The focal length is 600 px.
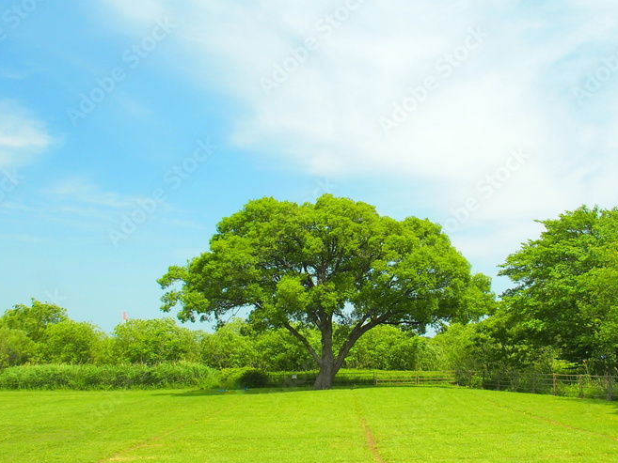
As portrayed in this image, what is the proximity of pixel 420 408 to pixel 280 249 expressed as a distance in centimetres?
1644

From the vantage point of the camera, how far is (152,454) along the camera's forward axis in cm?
1140

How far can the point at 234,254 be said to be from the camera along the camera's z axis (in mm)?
32676

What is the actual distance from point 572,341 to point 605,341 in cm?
458

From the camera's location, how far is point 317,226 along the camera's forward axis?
3402cm

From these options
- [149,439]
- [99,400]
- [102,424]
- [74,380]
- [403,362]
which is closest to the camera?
[149,439]

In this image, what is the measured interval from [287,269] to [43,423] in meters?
19.0

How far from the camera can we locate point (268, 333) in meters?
55.1

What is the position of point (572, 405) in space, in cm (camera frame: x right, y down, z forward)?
(990, 655, 2122)

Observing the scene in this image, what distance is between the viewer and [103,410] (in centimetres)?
2196

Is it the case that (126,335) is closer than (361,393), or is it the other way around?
(361,393)

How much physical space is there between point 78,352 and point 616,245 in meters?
57.2

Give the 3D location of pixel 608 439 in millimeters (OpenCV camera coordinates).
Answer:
(6383, 4441, 11935)

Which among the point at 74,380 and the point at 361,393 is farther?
the point at 74,380

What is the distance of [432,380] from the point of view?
135 feet

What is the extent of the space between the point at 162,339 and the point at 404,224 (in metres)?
33.4

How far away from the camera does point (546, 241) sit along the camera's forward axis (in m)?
34.0

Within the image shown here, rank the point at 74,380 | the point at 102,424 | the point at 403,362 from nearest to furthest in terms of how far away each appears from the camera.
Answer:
the point at 102,424
the point at 74,380
the point at 403,362

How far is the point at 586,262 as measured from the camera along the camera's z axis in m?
30.7

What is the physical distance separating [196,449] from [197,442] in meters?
0.99

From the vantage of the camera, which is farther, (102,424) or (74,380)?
(74,380)

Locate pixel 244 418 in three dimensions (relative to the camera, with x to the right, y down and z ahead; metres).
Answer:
(-1.94, 5.64, 17.87)

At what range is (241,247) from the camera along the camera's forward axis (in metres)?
33.4
